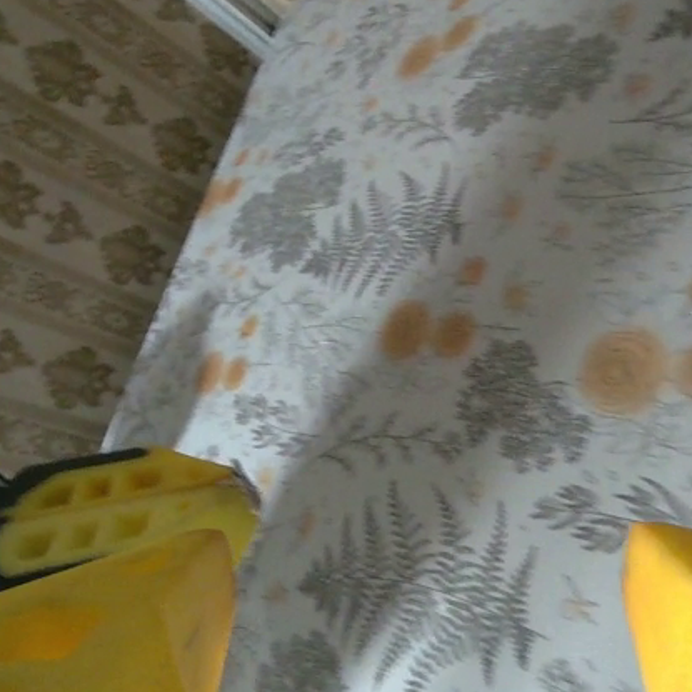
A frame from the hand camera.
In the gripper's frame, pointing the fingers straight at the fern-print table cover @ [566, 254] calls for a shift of 77 millimeters right and 46 millimeters down.
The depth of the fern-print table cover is 342 millimeters.
